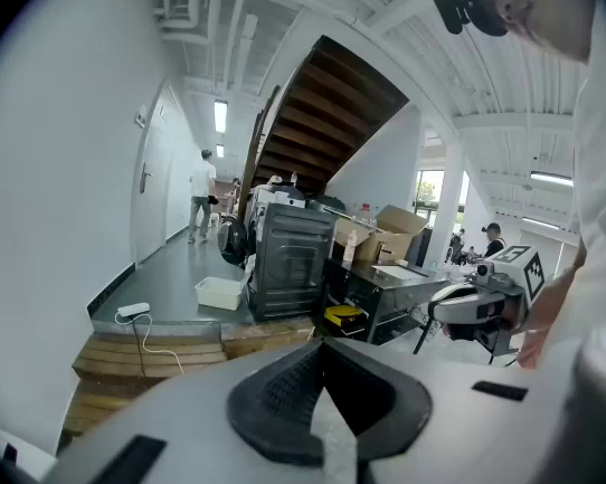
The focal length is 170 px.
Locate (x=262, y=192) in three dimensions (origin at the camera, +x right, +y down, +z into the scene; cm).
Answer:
(-44.5, -53.4, 178.8)

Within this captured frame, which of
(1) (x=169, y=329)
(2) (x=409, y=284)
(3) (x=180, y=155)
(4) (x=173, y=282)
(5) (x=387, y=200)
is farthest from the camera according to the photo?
(3) (x=180, y=155)

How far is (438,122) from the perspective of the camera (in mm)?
1513

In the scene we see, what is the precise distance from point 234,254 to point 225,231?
22.7 cm

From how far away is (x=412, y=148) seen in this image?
5.260 ft

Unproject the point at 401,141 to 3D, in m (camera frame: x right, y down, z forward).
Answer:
(1.185, -1.259, 1.702)

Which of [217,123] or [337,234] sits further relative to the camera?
[217,123]

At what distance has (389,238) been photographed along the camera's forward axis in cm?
128.4

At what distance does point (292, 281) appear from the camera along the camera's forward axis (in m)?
1.192

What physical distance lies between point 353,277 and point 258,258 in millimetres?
606

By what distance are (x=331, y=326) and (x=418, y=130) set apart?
90.08 inches

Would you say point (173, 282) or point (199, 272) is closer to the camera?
point (173, 282)

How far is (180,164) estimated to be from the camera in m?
2.773

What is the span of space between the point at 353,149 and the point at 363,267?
6.835 ft

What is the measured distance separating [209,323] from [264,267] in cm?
57.1

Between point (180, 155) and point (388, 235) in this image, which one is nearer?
point (388, 235)

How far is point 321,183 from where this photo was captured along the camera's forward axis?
118.48 inches

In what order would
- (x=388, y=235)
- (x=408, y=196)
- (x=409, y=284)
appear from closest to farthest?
(x=409, y=284) < (x=388, y=235) < (x=408, y=196)

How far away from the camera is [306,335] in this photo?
1.176m

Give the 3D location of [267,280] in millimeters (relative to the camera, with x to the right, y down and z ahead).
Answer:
(-238, 254, 1109)

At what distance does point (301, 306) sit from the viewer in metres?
1.278

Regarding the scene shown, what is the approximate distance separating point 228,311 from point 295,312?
0.531 m

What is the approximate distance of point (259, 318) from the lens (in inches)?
45.09
